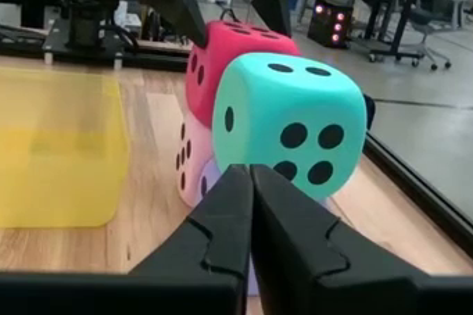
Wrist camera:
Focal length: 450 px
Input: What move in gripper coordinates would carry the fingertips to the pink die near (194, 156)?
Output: 0.8in left; 4.4in down; 9.0in forward
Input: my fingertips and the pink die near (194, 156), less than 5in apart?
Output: No
